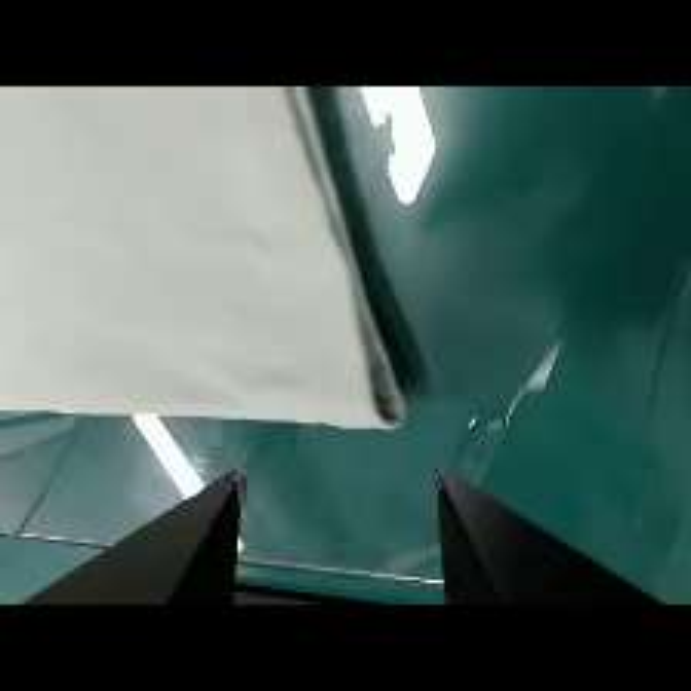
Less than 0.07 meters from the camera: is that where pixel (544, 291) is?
no
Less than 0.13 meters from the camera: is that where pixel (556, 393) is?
no
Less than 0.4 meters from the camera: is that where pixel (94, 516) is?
yes
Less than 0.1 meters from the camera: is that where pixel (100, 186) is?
no
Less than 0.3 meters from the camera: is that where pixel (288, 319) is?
yes
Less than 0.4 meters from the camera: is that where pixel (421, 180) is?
yes
